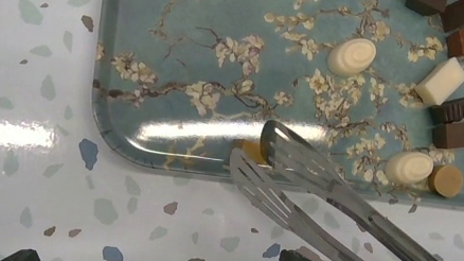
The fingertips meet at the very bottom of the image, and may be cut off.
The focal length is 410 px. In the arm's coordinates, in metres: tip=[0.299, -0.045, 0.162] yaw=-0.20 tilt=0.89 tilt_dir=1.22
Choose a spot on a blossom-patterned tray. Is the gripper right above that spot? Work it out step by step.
Blossom-patterned tray: at (221, 25)
Going straight down, the gripper lands at: (127, 230)
Offset right in the image ~ 0.066 m
Offset up in the image ~ 0.150 m
Image right, in the arm's axes = (cos(yaw), sin(yaw)) = (cos(-0.20), sin(-0.20)) = (0.980, -0.199)
Image up, in the arm's axes = (-sin(yaw), cos(yaw)) = (0.199, 0.980)
Move = offset right * image right + offset up * image up = 0.066 * (0.980, -0.199) + 0.150 * (0.199, 0.980) = (0.095, 0.134) m
Goal = tip + move = (0.299, -0.045) + (0.095, 0.134) = (0.394, 0.089) m
Length of the move = sqrt(0.095**2 + 0.134**2) = 0.164 m
Lined up (within 0.02 m)? 0.164 >= 0.02, so no
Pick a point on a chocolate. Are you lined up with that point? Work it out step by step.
Chocolate: at (447, 135)
Going straight down, the gripper lands at: (127, 230)
Offset right in the image ~ 0.248 m
Offset up in the image ~ 0.074 m
Image right, in the arm's axes = (cos(yaw), sin(yaw)) = (cos(-0.20), sin(-0.20)) = (0.980, -0.199)
Image up, in the arm's axes = (-sin(yaw), cos(yaw)) = (0.199, 0.980)
Move = offset right * image right + offset up * image up = 0.248 * (0.980, -0.199) + 0.074 * (0.199, 0.980) = (0.258, 0.023) m
Goal = tip + move = (0.299, -0.045) + (0.258, 0.023) = (0.557, -0.022) m
Length of the move = sqrt(0.258**2 + 0.023**2) = 0.259 m
Lined up (within 0.02 m)? 0.259 >= 0.02, so no
